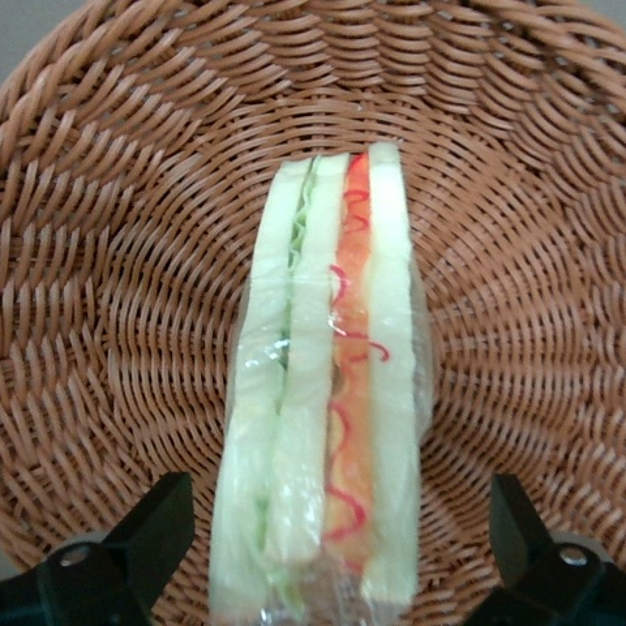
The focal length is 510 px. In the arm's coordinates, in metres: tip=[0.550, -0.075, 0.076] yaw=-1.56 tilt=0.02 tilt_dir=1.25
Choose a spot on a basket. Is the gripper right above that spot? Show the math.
Basket: at (588, 261)
Where the gripper would land: (345, 481)
Offset right in the image ≈ 0.099 m
Offset up in the image ≈ 0.068 m
Image right, in the arm's axes = (cos(yaw), sin(yaw)) = (cos(-1.56), sin(-1.56)) = (0.011, -1.000)
Image up, in the arm's axes = (-sin(yaw), cos(yaw)) = (1.000, 0.011)
Move = offset right × image right + offset up × image up = 0.099 × (0.011, -1.000) + 0.068 × (1.000, 0.011) = (0.069, -0.098) m
Target = tip + move = (0.550, -0.075) + (0.069, -0.098) = (0.619, -0.173) m
Length of the move = √(0.069² + (-0.098)²) = 0.120 m
Lined up (within 0.02 m)? 0.120 ≥ 0.02, so no
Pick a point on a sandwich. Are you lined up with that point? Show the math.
Sandwich: at (325, 391)
Where the gripper would land: (345, 481)
Offset right in the image ≈ -0.002 m
Offset up in the image ≈ 0.039 m
Image right, in the arm's axes = (cos(yaw), sin(yaw)) = (cos(-1.56), sin(-1.56)) = (0.011, -1.000)
Image up, in the arm's axes = (-sin(yaw), cos(yaw)) = (1.000, 0.011)
Move = offset right × image right + offset up × image up = -0.002 × (0.011, -1.000) + 0.039 × (1.000, 0.011) = (0.039, 0.002) m
Target = tip + move = (0.550, -0.075) + (0.039, 0.002) = (0.589, -0.073) m
Length of the move = √(0.039² + 0.002²) = 0.039 m
Lined up (within 0.02 m)? 0.039 ≥ 0.02, so no
